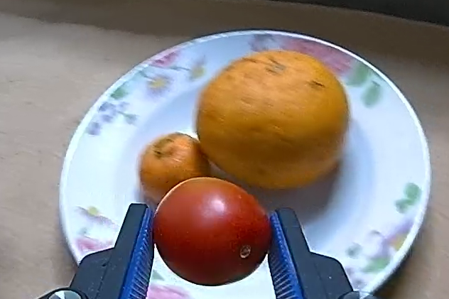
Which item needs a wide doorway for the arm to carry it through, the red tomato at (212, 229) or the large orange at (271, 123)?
The large orange
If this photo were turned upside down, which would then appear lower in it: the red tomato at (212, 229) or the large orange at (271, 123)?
The large orange
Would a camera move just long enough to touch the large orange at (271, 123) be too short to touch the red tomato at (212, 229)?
No
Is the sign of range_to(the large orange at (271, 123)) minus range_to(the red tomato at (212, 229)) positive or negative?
Positive
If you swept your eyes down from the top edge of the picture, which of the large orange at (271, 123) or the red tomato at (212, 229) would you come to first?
The large orange
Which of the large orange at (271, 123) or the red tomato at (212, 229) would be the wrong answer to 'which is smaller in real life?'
The large orange
